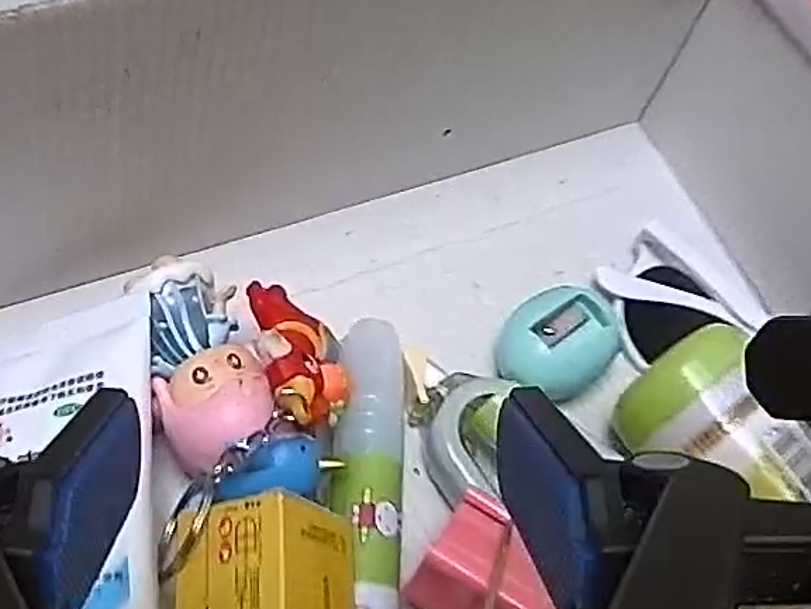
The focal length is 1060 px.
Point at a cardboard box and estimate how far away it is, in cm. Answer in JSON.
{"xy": [331, 54], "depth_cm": 27.6}
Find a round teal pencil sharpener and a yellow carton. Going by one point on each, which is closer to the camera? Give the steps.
Round teal pencil sharpener: pixel (555, 340), depth ≈ 29.7 cm
Yellow carton: pixel (262, 597), depth ≈ 21.9 cm
Comparison: 21.9 < 29.7
Closer: yellow carton
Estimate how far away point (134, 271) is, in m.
0.308
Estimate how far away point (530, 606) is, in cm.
23.0
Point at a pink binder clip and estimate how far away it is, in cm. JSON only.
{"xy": [494, 574], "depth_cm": 23.7}
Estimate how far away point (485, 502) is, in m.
0.253
